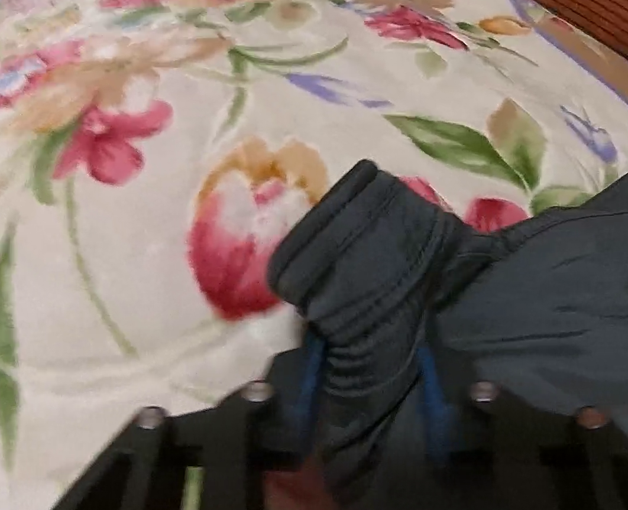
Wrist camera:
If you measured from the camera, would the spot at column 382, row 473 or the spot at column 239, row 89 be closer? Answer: The spot at column 382, row 473
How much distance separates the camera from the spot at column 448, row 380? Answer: About 8.5 centimeters
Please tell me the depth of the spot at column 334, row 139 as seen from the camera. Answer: About 24.1 centimeters
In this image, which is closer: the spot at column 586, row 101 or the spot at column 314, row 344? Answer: The spot at column 314, row 344
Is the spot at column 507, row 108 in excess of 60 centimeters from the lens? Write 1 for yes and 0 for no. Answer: 0
